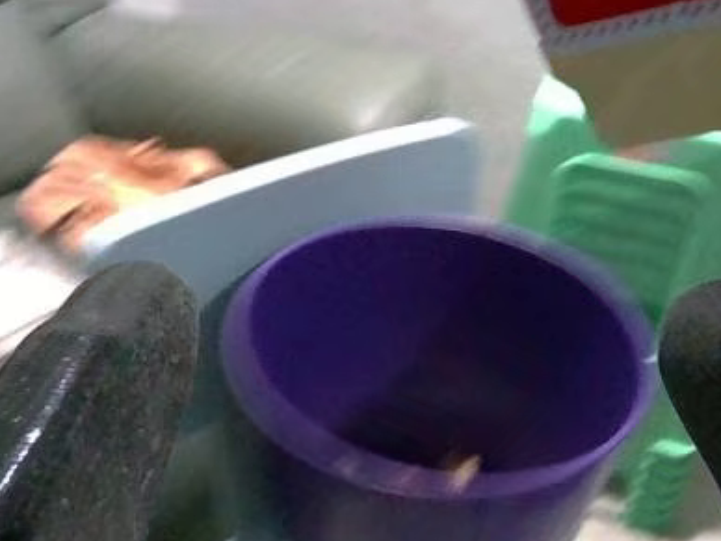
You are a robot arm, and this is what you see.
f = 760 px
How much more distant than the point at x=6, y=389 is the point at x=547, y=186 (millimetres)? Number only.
853
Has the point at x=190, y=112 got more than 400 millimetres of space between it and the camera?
Yes
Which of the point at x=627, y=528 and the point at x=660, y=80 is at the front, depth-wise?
point at x=660, y=80
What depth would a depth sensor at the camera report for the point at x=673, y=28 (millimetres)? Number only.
183
